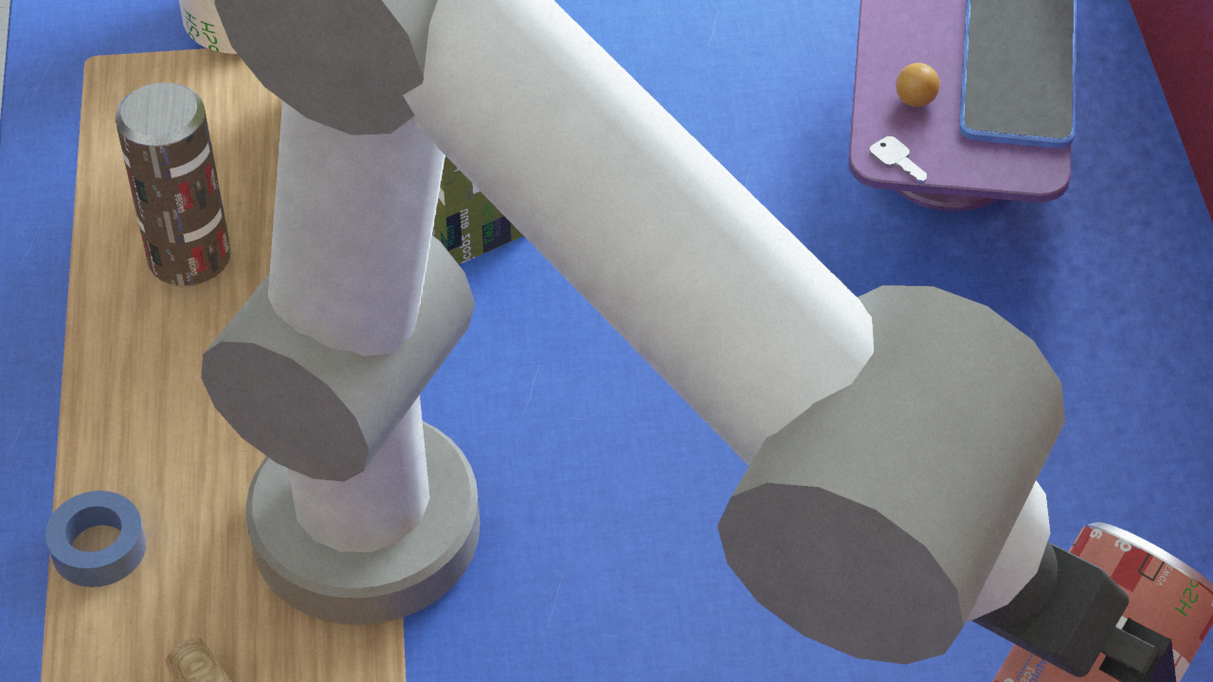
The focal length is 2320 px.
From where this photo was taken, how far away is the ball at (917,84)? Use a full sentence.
The distance between the lens and the ball at (917,84) is 1.43 metres.

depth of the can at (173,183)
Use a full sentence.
The range from the camera to the can at (173,183) is 1.39 metres.

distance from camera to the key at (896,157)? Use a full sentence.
In camera coordinates, the key at (896,157) has a depth of 1.41 metres.

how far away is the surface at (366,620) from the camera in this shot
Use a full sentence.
From the viewpoint of this photo, the surface at (366,620) is 1.30 metres away.

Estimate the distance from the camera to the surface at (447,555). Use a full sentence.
From the viewpoint of this photo, the surface at (447,555) is 1.29 metres away.

